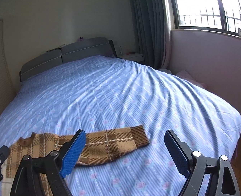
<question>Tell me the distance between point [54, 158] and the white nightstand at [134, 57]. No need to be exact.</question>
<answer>~88 inches.</answer>
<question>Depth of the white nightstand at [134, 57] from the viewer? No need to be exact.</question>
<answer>~83 inches.</answer>
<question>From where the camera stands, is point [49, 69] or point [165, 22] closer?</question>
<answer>Point [165, 22].</answer>
